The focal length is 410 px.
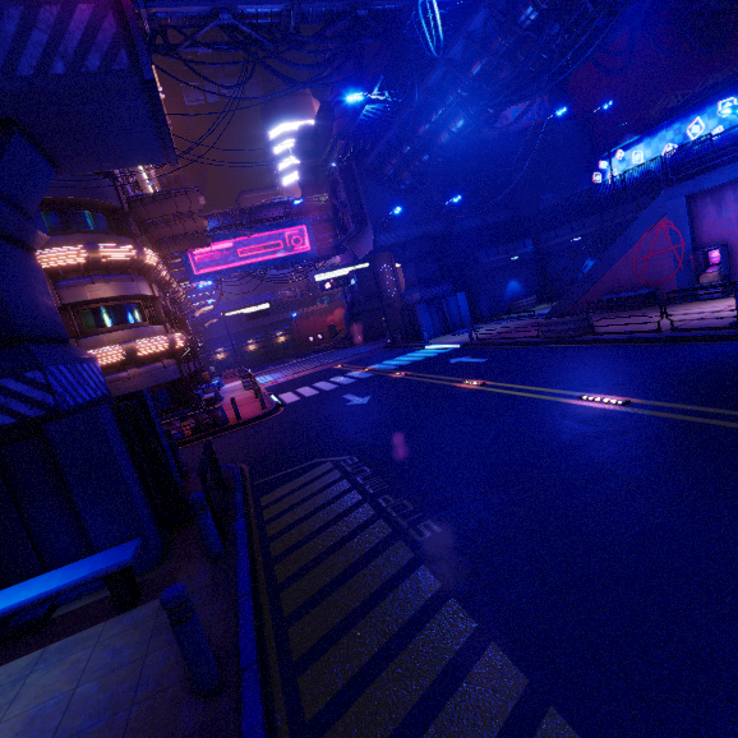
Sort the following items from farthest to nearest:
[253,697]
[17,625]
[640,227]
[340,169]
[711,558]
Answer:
[340,169] > [640,227] > [17,625] > [711,558] > [253,697]

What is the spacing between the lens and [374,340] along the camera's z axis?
48.0 meters

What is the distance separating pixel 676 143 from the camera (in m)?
27.5

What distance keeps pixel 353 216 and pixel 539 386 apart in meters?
20.9

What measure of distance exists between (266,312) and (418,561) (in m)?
42.4

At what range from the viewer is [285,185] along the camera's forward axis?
70960 millimetres

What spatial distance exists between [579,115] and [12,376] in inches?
1638

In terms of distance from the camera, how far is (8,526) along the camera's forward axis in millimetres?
5967

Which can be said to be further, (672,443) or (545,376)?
(545,376)

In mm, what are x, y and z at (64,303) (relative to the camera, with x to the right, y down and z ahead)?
(-13954, -2994, 19065)

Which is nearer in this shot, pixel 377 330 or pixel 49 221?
pixel 49 221

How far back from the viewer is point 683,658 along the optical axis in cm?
307

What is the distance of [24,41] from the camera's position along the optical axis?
582 centimetres

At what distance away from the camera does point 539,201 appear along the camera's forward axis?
32.4 meters

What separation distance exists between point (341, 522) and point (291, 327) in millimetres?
64764

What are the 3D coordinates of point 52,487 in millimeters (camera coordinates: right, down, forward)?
(-4777, 1792, 6203)

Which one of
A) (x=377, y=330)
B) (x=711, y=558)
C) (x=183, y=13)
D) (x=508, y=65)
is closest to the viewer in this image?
(x=711, y=558)

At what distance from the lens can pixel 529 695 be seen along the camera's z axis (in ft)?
10.2

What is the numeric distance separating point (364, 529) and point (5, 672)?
186 inches

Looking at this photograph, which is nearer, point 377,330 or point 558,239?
point 558,239

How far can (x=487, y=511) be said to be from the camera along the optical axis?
5.86m

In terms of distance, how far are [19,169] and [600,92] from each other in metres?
38.7

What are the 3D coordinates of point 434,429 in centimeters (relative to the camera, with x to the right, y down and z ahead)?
(165, 152, 1013)
